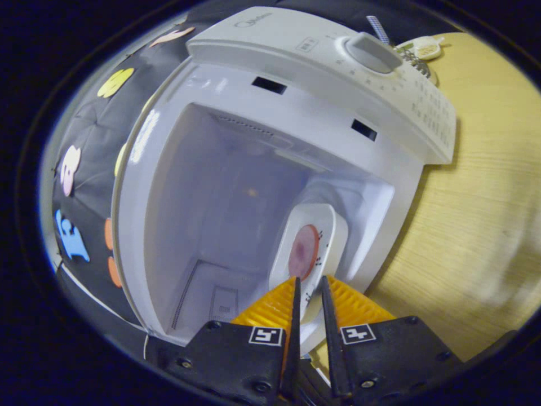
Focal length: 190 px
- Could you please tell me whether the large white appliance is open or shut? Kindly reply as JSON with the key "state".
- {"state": "open"}
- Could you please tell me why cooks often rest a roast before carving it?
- Resting helps the meat hold on to more of its juices when it is sliced.
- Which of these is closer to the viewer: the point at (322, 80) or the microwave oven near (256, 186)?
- The point at (322, 80).
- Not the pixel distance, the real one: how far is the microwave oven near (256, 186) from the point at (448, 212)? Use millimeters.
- About 341 millimetres.
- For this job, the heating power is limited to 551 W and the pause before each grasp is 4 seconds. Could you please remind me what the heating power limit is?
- 551 W
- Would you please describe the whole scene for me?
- A white microwave oven stands with its interior exposed on a light wood-grain surface, and a white oval-ended dish with something pinkish in its middle is inside. Two gripper fingers with orange-yellow pads and black-and-white markers reach in from the bottom. Dark fabric with colourful cut-out shapes is on the left.
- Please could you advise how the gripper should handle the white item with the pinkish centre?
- Grip it gently by its rim and keep it level in case its contents shift or spill.
